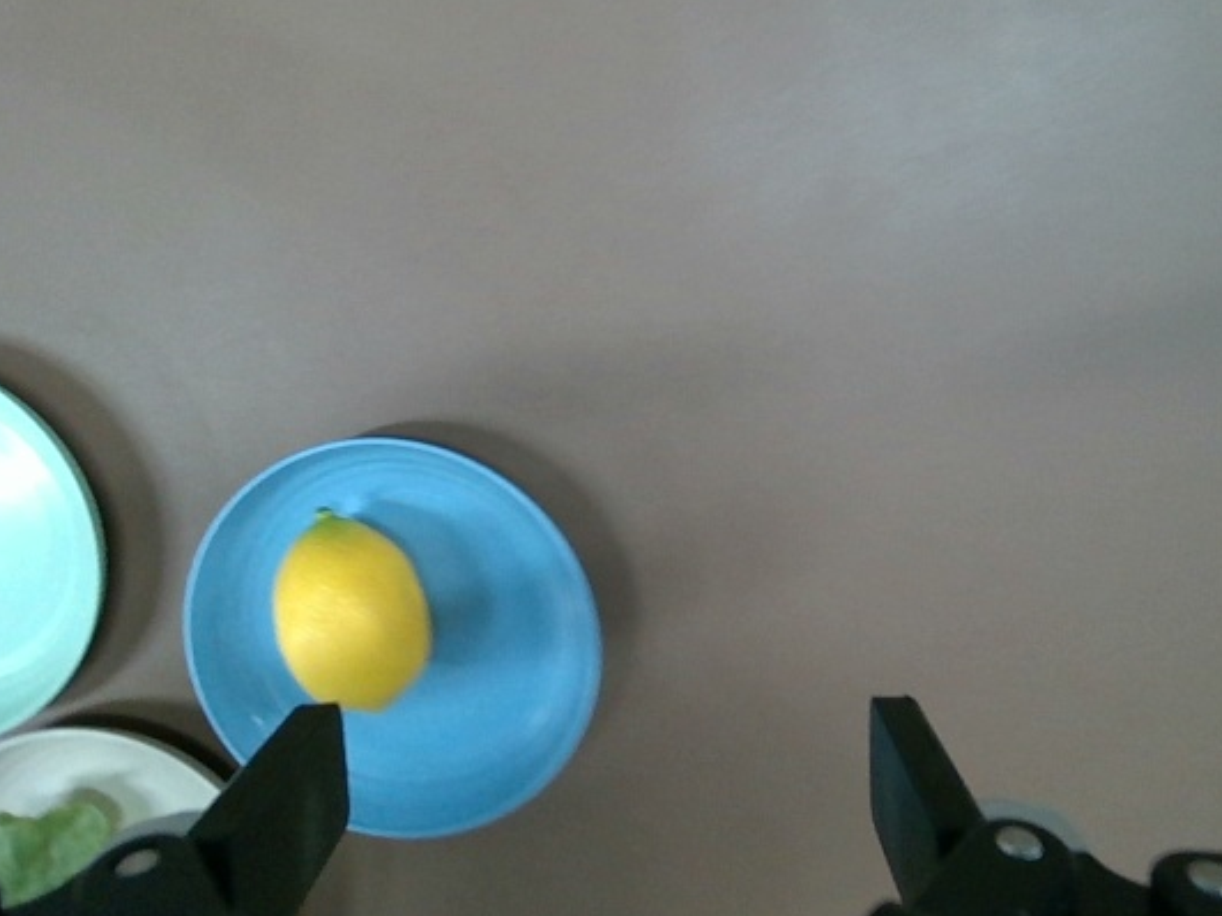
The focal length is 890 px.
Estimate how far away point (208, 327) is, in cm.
41.5
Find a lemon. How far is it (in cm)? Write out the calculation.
Position in the image: (353, 624)
Edges: (286, 553), (413, 680)
Span in pixels = √((413 - 286)² + (680 - 553)²) = 180 px
True span ≈ 7.8 cm
Distance from the camera = focal length × true span / span in pixels = 890 × 7.8 / 180 = 38.6 cm
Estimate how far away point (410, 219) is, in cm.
40.3
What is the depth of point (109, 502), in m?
0.428
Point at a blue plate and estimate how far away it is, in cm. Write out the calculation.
Position in the image: (14, 551)
Edges: (14, 399), (14, 723)
Span in pixels = 723 - 399 = 324 px
True span ≈ 15.3 cm
Distance from the camera = focal length × true span / span in pixels = 890 × 15.3 / 324 = 42.0 cm
